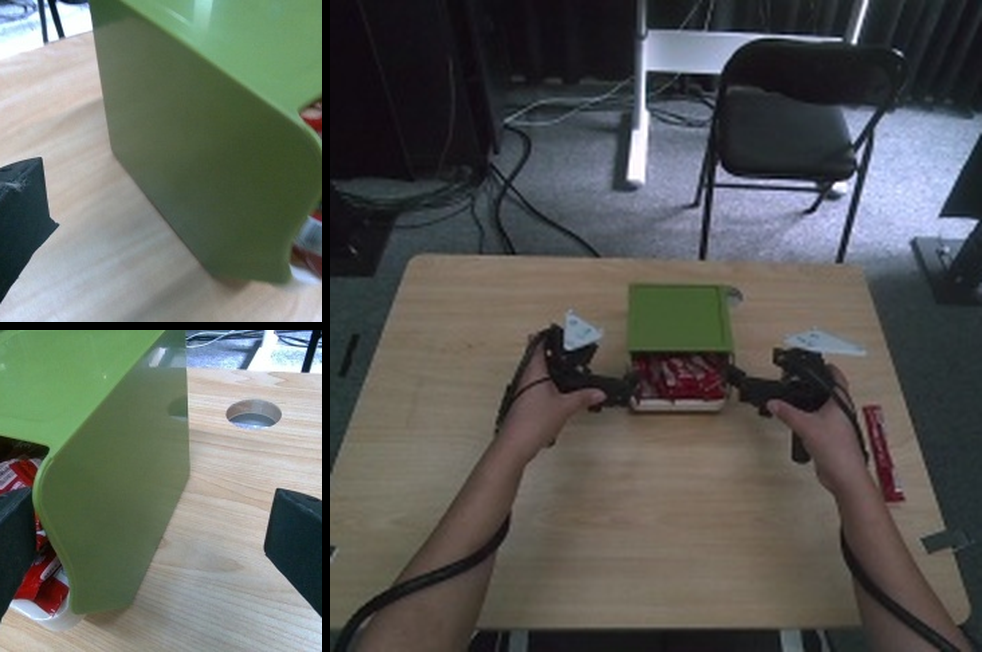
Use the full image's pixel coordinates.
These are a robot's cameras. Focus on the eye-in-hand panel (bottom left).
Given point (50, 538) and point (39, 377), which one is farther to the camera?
point (39, 377)

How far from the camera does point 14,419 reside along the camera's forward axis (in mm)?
99

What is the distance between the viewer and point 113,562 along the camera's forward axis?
13.9cm

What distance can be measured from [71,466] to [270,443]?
0.719 feet

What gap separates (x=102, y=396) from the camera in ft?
0.336

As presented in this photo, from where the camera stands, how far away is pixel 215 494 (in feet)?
0.775

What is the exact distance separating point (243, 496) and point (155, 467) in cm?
9.5

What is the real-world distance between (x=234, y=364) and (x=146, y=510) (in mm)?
1603

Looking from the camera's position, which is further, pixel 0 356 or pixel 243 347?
pixel 243 347

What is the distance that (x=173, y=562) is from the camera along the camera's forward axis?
199 mm

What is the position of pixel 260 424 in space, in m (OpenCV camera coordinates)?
(0.100, -0.067, 0.311)

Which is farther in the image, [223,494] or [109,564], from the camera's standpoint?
[223,494]

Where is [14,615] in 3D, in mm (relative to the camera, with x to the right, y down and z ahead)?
(-97, 82, 181)

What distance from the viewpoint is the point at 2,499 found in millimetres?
79

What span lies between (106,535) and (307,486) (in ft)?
0.564

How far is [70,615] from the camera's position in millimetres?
120

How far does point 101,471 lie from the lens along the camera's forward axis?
111 millimetres
